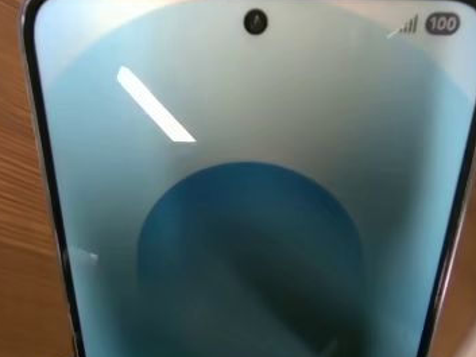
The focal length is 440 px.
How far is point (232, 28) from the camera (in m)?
0.064
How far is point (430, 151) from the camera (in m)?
0.071
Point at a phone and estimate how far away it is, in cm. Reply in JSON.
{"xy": [258, 112], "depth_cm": 6.8}
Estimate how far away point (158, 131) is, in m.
0.071
